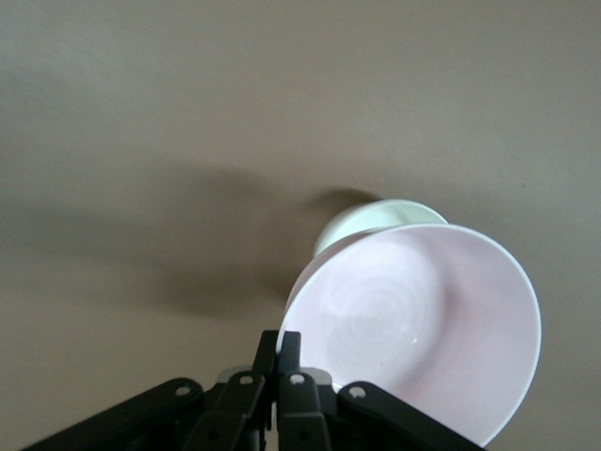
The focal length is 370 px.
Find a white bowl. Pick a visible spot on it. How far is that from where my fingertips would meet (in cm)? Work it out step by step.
Where the fingertips would meet: pixel (280, 367), depth ≈ 16.4 cm
White bowl: pixel (423, 310), depth ≈ 18.8 cm
Ahead = object depth − fingertip depth = 18.8 − 16.4 = 2.4 cm
Right of the fingertips ≈ 7.2 cm
Down from the fingertips ≈ -2.0 cm
Distance = √(ahead² + right² + down²) = √(2.4² + 7.2² + (-2.0)²) = 7.8 cm
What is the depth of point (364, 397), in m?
0.11
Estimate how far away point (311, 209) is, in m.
0.29
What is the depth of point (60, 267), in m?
0.27
